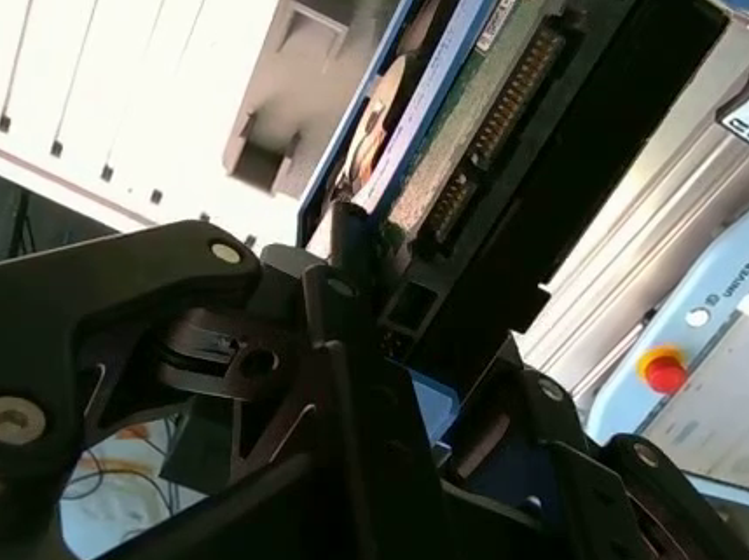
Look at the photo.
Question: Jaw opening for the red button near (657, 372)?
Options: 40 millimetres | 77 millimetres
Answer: 40 millimetres

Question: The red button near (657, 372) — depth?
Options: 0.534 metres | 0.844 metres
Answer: 0.534 metres

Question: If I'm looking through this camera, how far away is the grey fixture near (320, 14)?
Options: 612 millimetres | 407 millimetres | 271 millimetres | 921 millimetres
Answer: 407 millimetres

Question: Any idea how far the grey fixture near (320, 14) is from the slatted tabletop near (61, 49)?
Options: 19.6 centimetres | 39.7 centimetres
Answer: 19.6 centimetres

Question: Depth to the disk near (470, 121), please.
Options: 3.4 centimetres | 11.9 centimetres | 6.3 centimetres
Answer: 11.9 centimetres

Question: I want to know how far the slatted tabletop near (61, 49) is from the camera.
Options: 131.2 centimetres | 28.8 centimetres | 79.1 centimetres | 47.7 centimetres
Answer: 47.7 centimetres

